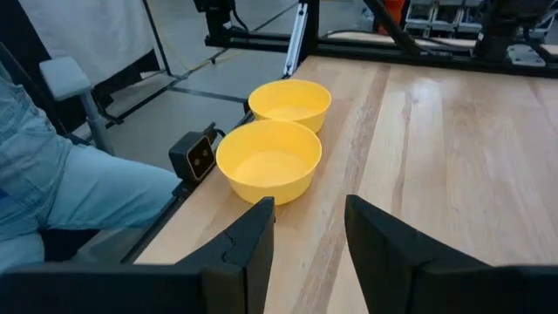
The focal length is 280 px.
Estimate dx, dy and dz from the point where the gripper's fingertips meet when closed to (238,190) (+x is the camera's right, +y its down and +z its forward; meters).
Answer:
(-0.053, 0.014, 0.191)

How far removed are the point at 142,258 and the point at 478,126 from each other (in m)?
0.472

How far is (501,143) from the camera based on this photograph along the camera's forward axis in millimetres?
382

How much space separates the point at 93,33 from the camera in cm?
188.2

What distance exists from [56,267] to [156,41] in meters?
2.830

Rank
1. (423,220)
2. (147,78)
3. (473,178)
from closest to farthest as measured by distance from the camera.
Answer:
(423,220)
(473,178)
(147,78)

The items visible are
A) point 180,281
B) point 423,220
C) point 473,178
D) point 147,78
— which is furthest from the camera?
point 147,78

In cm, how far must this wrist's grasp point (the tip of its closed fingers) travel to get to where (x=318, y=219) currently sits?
20.4

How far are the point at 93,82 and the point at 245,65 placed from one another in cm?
130.3

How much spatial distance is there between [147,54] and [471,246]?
2689mm

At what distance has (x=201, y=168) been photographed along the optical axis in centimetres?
34.3

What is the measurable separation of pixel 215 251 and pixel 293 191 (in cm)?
23.5

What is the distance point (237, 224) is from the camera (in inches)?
3.13

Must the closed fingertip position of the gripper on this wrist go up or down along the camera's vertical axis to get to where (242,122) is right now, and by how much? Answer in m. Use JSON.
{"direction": "up", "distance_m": 0.078}

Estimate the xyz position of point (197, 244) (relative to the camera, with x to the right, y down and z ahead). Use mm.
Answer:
(-82, 86, 287)

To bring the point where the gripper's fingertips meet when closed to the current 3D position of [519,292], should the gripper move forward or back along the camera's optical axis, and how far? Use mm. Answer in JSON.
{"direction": "back", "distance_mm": 72}

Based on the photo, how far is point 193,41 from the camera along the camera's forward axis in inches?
125.42

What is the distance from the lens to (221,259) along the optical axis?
0.060 meters

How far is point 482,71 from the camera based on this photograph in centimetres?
54.5

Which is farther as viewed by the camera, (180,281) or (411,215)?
(411,215)

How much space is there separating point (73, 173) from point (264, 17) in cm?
340.2

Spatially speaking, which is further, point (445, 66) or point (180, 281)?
point (445, 66)

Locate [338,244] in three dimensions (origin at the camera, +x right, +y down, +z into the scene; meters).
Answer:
(0.059, 0.084, 0.280)

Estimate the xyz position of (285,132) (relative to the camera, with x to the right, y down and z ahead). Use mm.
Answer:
(9, -34, 355)

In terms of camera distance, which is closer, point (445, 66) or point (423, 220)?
point (423, 220)

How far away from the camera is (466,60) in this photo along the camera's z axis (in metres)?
0.547

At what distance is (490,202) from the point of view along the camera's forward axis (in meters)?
0.306
